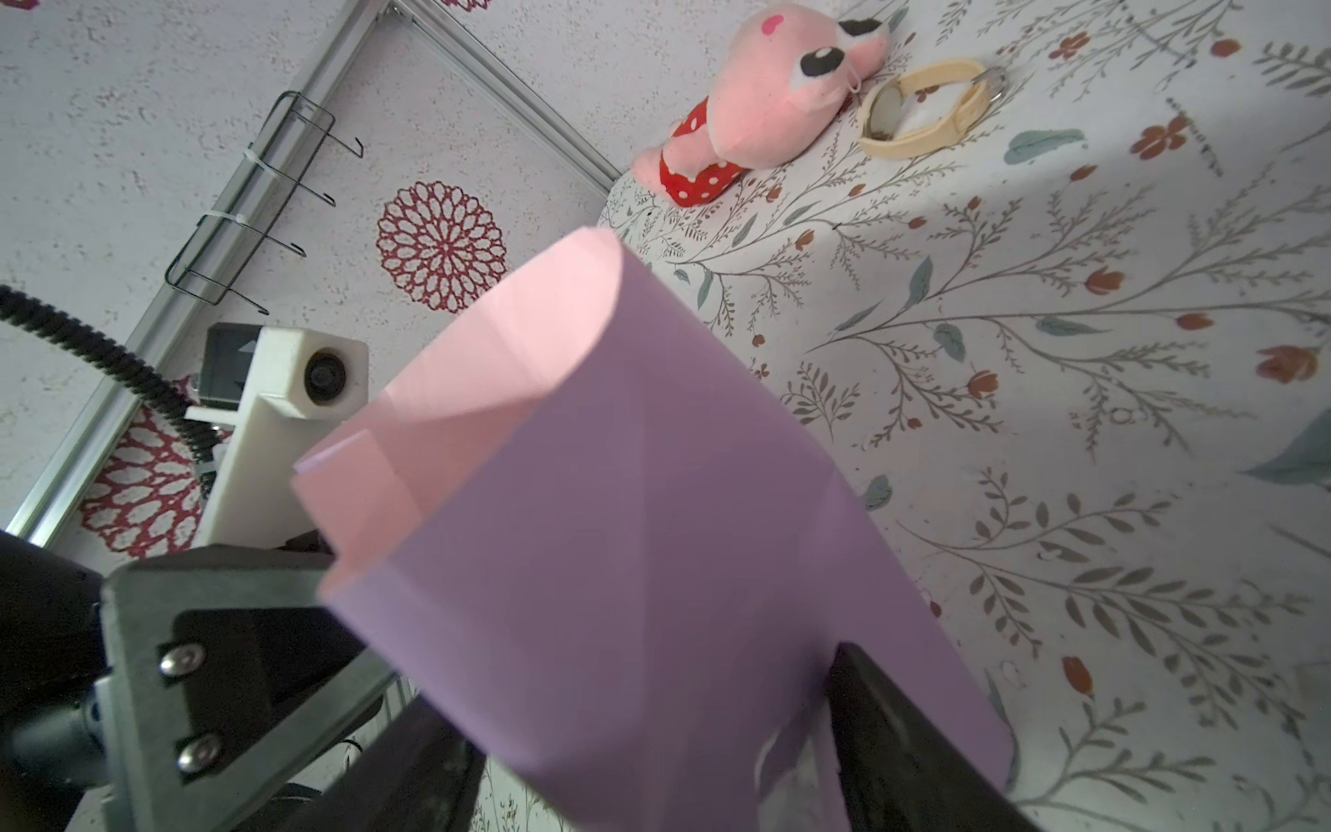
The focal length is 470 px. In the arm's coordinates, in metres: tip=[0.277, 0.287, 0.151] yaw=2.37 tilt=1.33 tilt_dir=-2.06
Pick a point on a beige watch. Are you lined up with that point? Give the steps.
Beige watch: at (880, 111)
Going straight down, the gripper lands at: (952, 740)
Offset right in the picture ~ 0.095 m (measured in the arm's xy plane; from this camera angle, the point appears left of the landing spot)
Offset up in the picture ~ 0.287 m
Picture right, in the arm's axes = (cos(yaw), sin(yaw)) = (cos(2.37), sin(2.37)) = (-0.717, 0.697)
Picture up, in the arm's axes = (-sin(yaw), cos(yaw)) = (-0.697, -0.717)
Move = offset right * picture right + offset up * picture up = 0.095 * (-0.717, 0.697) + 0.287 * (-0.697, -0.717) = (-0.268, -0.140) m
New position = tip + move = (0.277, 0.287) + (-0.268, -0.140) = (0.009, 0.147) m
Length of the move = sqrt((-0.268)**2 + (-0.140)**2) = 0.302 m
Lined up (within 0.02 m)? 0.302 >= 0.02, so no
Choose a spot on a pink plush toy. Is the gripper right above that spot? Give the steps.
Pink plush toy: at (801, 59)
Going straight down, the gripper lands at: (952, 740)
Offset right in the picture ~ 0.078 m (measured in the arm's xy plane; from this camera angle, the point appears left of the landing spot)
Offset up in the picture ~ 0.334 m
Picture right, in the arm's axes = (cos(yaw), sin(yaw)) = (cos(2.37), sin(2.37)) = (-0.717, 0.697)
Picture up, in the arm's axes = (-sin(yaw), cos(yaw)) = (-0.697, -0.717)
Move = offset right * picture right + offset up * picture up = 0.078 * (-0.717, 0.697) + 0.334 * (-0.697, -0.717) = (-0.289, -0.185) m
New position = tip + move = (0.277, 0.287) + (-0.289, -0.185) = (-0.012, 0.102) m
Length of the move = sqrt((-0.289)**2 + (-0.185)**2) = 0.343 m
Lined up (within 0.02 m)? 0.343 >= 0.02, so no
